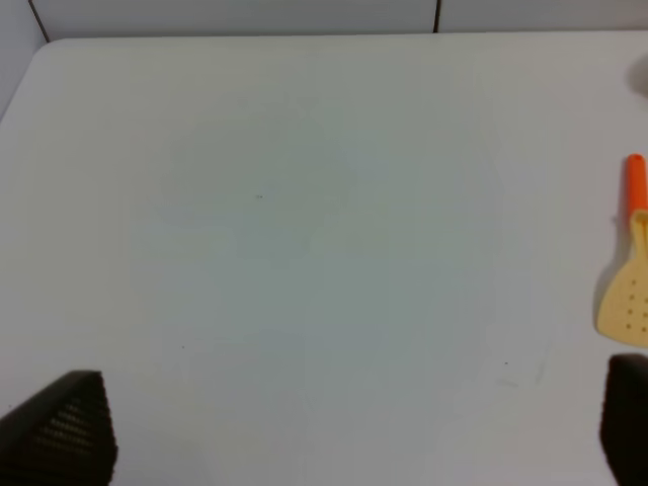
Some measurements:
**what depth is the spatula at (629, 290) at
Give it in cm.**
41.5 cm.

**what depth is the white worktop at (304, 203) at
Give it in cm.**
48.2 cm.

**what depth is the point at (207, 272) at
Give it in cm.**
44.0 cm.

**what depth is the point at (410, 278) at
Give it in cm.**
43.2 cm.

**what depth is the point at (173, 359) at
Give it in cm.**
39.6 cm.

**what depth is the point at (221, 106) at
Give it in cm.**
56.2 cm.

